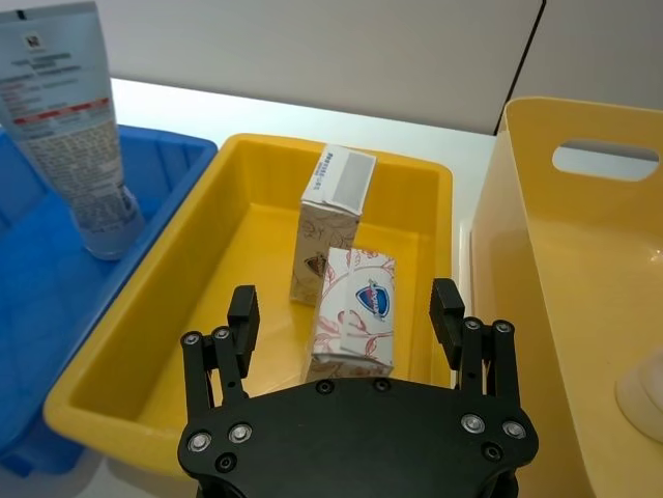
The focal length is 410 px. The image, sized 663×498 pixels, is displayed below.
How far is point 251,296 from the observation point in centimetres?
16.7

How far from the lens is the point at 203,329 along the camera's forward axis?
0.924ft

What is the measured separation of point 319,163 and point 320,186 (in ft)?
0.07

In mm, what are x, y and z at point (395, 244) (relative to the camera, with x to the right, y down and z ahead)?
(52, -3, 344)

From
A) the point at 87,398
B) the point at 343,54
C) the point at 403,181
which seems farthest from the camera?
the point at 343,54

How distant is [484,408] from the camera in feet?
0.36

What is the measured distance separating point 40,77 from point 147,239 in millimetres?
98

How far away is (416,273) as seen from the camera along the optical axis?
1.063ft

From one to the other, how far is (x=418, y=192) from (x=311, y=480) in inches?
10.22

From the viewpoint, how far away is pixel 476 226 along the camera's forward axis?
0.34 metres

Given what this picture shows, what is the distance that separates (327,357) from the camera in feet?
0.53

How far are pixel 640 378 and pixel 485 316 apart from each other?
0.320 feet

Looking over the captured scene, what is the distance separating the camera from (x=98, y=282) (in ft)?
0.99

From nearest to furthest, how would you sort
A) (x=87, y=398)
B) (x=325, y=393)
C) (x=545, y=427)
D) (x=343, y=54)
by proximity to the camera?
(x=325, y=393) < (x=545, y=427) < (x=87, y=398) < (x=343, y=54)

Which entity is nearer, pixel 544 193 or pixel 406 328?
pixel 406 328

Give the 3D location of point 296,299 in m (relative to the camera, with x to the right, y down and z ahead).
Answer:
(-0.027, 0.037, 0.296)

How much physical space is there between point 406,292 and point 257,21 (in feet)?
1.07

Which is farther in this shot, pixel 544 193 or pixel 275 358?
pixel 544 193

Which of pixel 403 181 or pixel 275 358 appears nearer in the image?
pixel 275 358

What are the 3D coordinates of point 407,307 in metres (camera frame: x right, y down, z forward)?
(0.055, 0.044, 0.304)

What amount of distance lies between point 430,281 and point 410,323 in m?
0.04

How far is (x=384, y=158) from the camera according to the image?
1.025 feet

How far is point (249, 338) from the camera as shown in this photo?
155 millimetres
